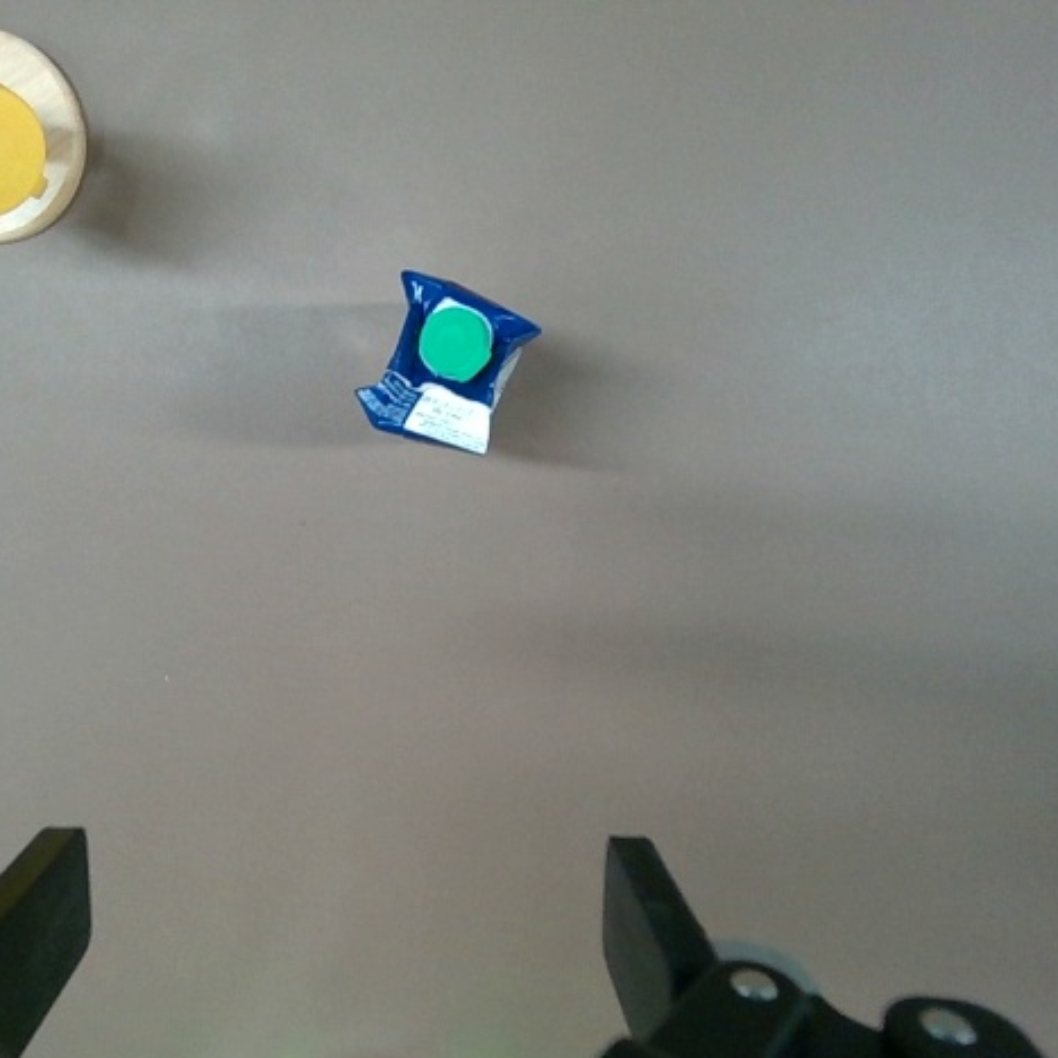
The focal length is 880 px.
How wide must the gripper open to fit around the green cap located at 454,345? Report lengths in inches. 1.3 inches
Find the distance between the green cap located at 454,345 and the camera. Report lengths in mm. 391 millimeters
